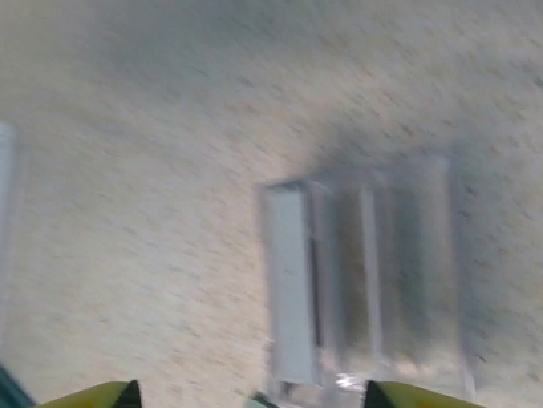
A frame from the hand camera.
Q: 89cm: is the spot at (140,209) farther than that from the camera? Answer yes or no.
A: No.
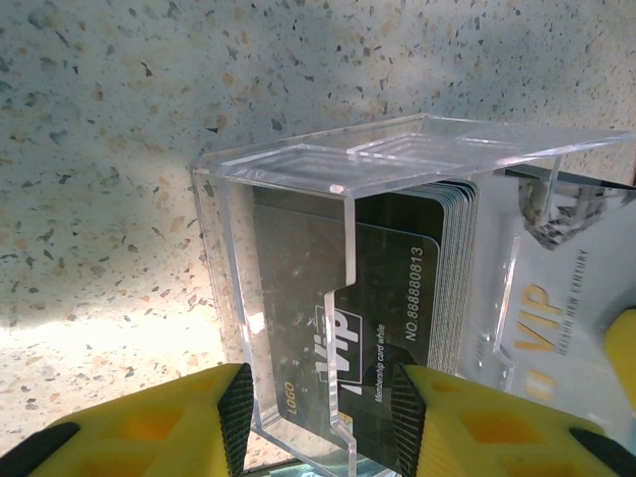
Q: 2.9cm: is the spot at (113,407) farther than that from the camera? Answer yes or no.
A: Yes.
